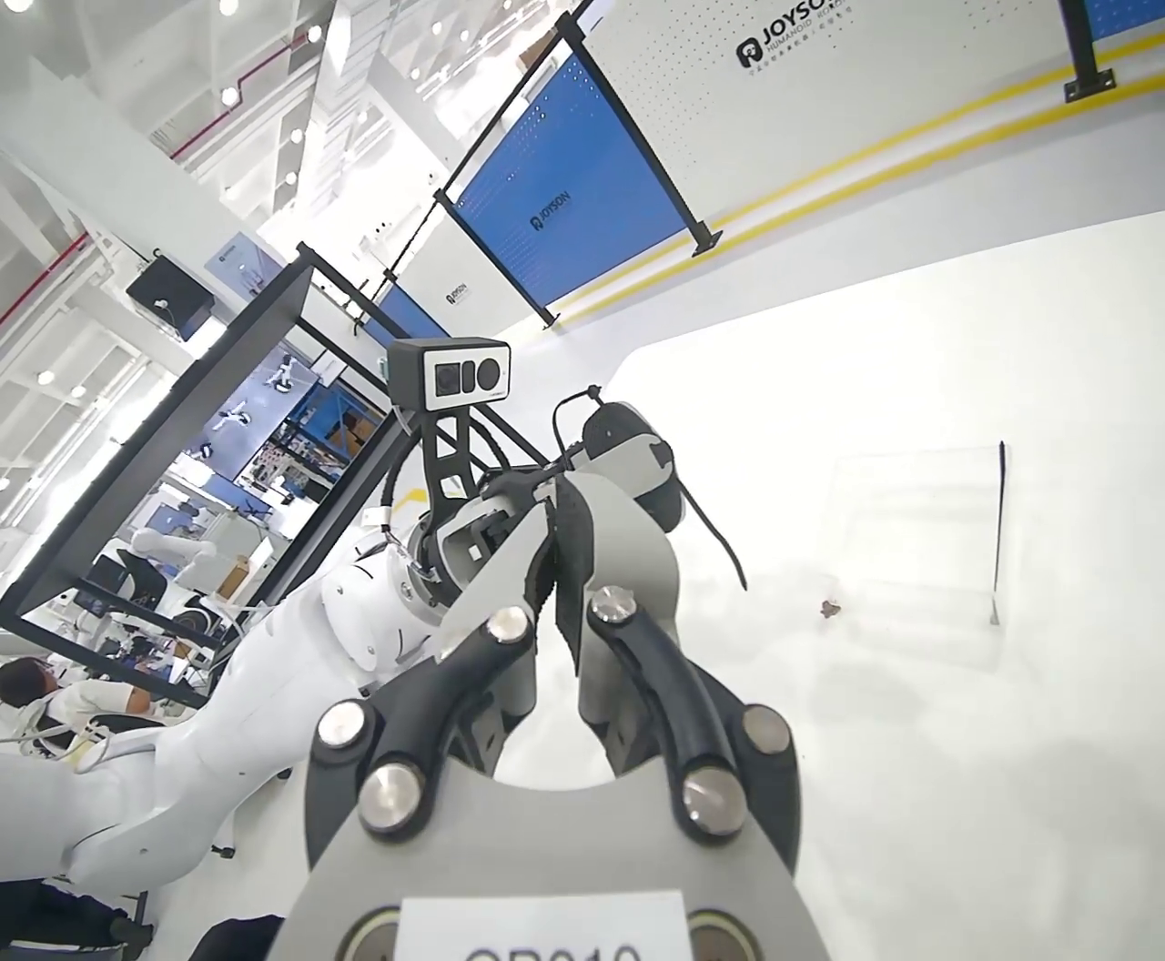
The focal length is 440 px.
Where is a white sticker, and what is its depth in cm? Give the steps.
Position in the image: (644, 925)
Endpoints: (400, 925), (686, 925)
Size in pixels = 686 − 400 = 286 px
Physical size ≈ 3.2 cm
Depth = focal length × physical size ÷ size in pixels = 440 × 3.2 ÷ 286 = 4.9 cm
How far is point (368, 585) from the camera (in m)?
0.28
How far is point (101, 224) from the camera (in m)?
2.26
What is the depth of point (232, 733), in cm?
30.4
